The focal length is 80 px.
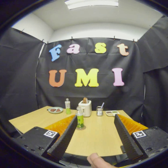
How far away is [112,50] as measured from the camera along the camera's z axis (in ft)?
3.498

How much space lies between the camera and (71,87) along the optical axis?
1113mm

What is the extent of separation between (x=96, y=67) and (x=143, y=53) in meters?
0.841

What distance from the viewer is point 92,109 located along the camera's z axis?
3.366 ft

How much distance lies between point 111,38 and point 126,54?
45.1 cm

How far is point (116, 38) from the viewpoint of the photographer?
1067mm

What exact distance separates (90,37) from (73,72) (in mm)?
817

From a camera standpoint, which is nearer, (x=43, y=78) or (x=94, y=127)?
(x=94, y=127)

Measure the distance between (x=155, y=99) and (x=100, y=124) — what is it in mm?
788

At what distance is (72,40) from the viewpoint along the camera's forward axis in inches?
47.29

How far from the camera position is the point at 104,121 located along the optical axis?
624mm

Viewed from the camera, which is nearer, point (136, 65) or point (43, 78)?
point (136, 65)

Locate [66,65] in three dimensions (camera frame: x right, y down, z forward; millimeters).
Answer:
(-293, -343, 1160)

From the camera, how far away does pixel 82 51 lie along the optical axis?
1.146m

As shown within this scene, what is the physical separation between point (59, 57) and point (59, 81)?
1.595ft

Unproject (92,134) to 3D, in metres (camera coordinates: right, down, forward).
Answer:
(0.038, 0.407, 0.414)

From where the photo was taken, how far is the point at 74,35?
4.037 ft

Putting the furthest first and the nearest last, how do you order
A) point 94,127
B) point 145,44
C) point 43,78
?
point 43,78 → point 145,44 → point 94,127

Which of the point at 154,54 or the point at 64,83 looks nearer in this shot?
the point at 154,54

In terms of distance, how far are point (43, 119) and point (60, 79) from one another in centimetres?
74.1

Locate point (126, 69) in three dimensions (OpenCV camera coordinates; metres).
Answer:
(0.625, -0.249, 0.975)

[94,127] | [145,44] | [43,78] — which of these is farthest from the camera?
[43,78]

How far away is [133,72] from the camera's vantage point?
961mm
